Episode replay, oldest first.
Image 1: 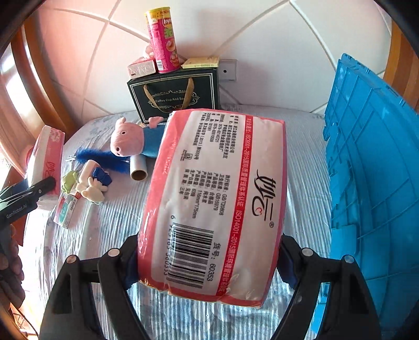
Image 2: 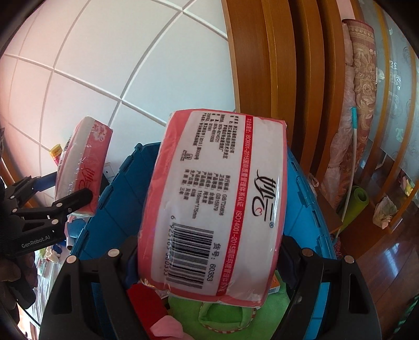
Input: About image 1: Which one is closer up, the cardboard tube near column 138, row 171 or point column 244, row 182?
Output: Point column 244, row 182.
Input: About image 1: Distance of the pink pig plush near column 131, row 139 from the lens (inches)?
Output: About 12.8 inches.
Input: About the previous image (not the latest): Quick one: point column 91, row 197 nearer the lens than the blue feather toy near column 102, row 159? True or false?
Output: True.
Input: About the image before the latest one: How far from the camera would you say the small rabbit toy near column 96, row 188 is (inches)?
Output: About 13.9 inches.
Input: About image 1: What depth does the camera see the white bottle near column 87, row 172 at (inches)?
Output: About 14.7 inches.
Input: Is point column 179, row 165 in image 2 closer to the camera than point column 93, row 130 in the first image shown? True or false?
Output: True.
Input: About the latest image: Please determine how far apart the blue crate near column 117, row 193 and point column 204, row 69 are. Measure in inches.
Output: About 19.9 inches.
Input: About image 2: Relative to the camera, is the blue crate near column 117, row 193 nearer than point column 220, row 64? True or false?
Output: True.
